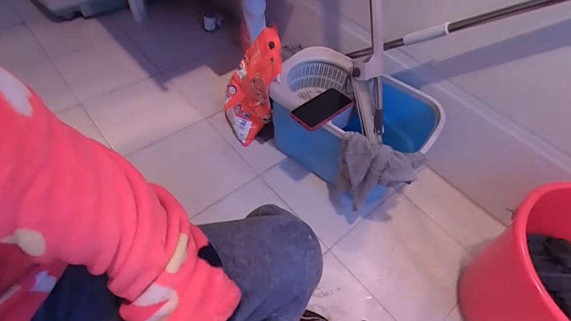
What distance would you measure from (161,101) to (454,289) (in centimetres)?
114.2

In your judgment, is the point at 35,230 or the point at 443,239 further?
the point at 443,239

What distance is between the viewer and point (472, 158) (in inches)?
38.21

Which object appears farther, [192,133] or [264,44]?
[192,133]

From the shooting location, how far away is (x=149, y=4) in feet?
4.791

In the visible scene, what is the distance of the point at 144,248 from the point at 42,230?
0.258ft

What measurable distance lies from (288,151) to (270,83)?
267mm

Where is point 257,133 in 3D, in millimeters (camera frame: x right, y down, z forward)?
(-94, -92, 1103)

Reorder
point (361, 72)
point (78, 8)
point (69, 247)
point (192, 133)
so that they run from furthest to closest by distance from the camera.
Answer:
1. point (78, 8)
2. point (192, 133)
3. point (361, 72)
4. point (69, 247)

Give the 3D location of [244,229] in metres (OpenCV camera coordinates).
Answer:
(-0.046, 0.078, 0.367)

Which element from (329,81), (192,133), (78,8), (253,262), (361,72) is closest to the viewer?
(253,262)

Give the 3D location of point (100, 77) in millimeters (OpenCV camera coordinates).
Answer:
(-753, -340, 1330)

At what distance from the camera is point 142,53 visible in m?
1.361

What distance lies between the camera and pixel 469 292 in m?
0.798

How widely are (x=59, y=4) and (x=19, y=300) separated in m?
1.555

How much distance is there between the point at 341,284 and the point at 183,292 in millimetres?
620

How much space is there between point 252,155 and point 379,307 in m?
0.589

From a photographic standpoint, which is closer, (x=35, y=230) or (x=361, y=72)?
(x=35, y=230)

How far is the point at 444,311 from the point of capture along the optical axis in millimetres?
818

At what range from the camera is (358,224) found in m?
0.953

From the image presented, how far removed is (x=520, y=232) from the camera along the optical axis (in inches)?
25.07

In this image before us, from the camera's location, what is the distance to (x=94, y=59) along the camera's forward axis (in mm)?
1361

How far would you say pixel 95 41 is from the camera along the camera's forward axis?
1.409m
